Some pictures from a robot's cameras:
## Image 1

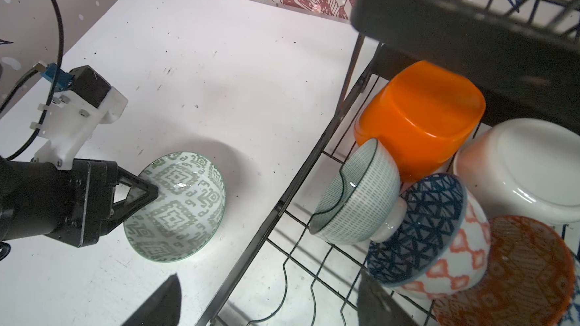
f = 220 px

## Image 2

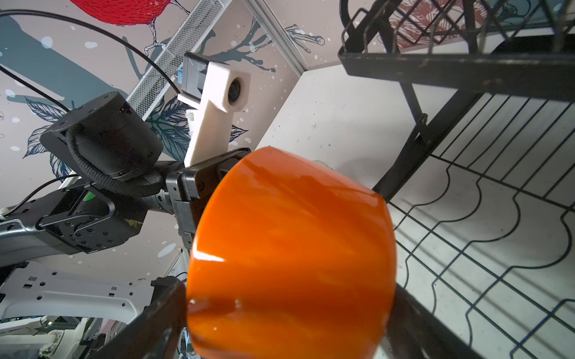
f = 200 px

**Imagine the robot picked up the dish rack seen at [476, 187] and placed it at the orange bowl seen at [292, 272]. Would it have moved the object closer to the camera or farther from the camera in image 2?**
closer

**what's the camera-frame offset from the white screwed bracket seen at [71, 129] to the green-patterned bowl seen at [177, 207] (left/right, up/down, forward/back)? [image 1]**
right: 2.0 in, down: 3.3 in, forward: 3.9 in

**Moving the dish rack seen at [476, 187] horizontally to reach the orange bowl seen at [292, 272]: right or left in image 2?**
left

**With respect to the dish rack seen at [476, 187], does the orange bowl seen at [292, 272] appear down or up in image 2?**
down

